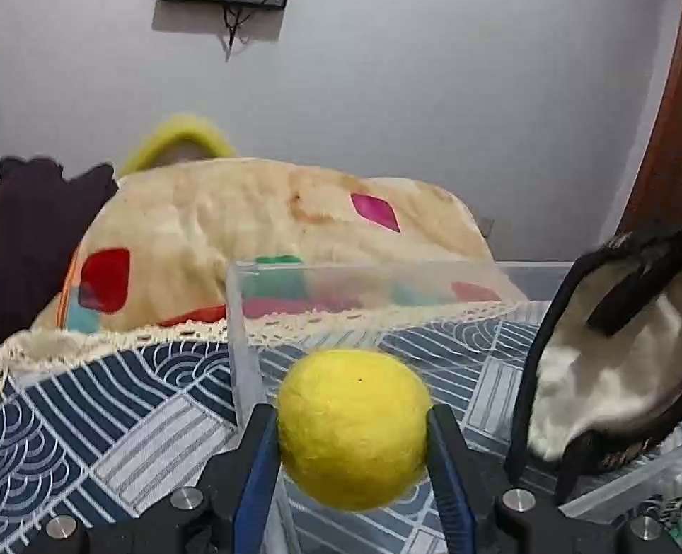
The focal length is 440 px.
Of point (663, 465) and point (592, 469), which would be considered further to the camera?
point (592, 469)

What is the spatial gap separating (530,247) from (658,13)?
1.537m

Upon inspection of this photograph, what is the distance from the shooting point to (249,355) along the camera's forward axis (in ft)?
0.518

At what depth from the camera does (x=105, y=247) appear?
528mm

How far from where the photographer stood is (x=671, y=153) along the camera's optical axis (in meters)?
1.659

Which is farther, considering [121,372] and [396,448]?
[121,372]

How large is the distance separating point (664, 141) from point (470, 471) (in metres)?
2.413

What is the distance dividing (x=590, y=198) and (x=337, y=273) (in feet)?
7.340

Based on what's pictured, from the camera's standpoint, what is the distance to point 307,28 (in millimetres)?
1276

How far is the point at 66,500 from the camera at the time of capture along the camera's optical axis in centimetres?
15.8

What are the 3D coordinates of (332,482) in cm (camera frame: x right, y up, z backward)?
(-0.2, -5.3, -10.4)

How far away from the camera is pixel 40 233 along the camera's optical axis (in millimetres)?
515

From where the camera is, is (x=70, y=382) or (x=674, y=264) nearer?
(x=674, y=264)

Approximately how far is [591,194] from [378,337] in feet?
7.135

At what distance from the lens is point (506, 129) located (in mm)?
1663

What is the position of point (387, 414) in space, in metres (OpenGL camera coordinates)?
(0.012, -0.036, -0.109)

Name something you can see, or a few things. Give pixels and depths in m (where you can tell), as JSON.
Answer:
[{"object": "yellow felt ball", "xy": [353, 428], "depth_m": 0.105}, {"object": "clear plastic box", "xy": [242, 339]}, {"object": "black-rimmed sleep mask", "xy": [617, 361], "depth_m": 0.171}]

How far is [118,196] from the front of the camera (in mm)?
617
